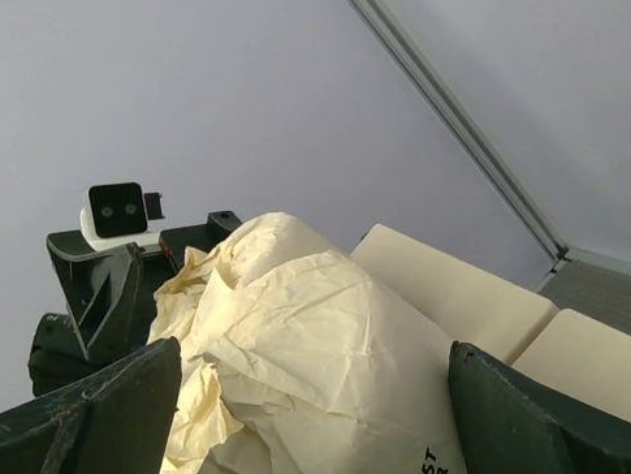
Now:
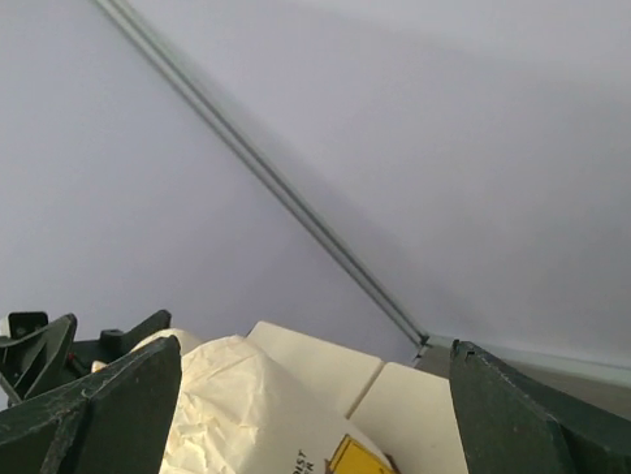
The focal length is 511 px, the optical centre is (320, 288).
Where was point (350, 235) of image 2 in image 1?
[489, 121]
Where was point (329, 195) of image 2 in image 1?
[470, 70]
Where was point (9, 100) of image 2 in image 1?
out of view
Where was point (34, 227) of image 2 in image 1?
[135, 102]
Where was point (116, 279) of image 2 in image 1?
[220, 164]
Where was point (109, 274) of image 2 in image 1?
[214, 158]
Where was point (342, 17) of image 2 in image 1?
out of view
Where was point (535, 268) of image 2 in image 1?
out of view
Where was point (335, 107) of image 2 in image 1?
out of view
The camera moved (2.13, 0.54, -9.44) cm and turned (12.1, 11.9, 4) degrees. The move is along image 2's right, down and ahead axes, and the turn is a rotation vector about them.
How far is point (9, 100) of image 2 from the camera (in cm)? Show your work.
Match in image 1: out of view, so can't triangulate
Depth by eye ≈ 70.1 cm
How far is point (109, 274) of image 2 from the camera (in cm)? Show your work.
Match in image 1: (214, 158)
Lens distortion: small
With the camera's turn undone = (214, 158) rotated by (-12.1, -11.9, -4) degrees = (96, 276)
Parallax in x = 96 − 109 = -13 px
Pixels from centre = 96 − 320 = -224 px
Depth = (focal length × move right − pixels from centre × move ahead) ÷ parallax = (511 × 2.13 − (-224) × (-9.44)) ÷ (-13) = (1088.43 − 2114.56) ÷ (-13) = -1026.13 ÷ (-13) = 78.9 cm
